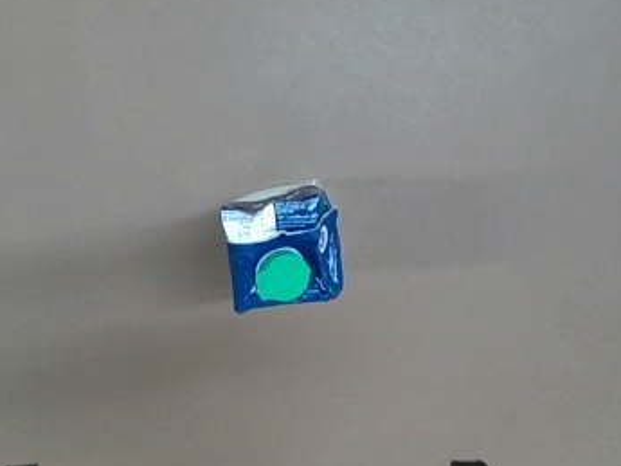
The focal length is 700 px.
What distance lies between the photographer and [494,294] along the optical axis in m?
0.64

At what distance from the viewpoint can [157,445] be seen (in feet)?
2.14

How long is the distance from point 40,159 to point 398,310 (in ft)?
1.14

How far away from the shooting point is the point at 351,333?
641mm

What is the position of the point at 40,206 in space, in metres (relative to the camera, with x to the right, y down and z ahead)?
(-0.241, -0.024, 0.614)

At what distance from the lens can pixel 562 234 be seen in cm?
63.2

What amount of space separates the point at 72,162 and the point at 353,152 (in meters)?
0.25

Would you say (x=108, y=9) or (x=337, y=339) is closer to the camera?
(x=108, y=9)

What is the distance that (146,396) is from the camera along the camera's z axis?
644mm

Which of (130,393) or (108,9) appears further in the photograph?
(130,393)

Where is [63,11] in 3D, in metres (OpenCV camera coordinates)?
(-0.213, -0.191, 0.590)

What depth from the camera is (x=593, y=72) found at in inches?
24.04

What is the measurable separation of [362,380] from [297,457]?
0.10m

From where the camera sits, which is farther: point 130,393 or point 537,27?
point 130,393

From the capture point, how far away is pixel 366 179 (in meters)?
0.62

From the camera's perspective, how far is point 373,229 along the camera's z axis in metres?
0.63

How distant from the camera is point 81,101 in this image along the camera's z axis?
1.974 ft

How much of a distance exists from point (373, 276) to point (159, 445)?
10.07 inches

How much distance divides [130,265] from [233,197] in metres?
0.11

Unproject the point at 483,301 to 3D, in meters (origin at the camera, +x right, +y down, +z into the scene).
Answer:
(0.157, 0.062, 0.639)

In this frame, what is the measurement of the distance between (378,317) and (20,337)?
1.078 feet
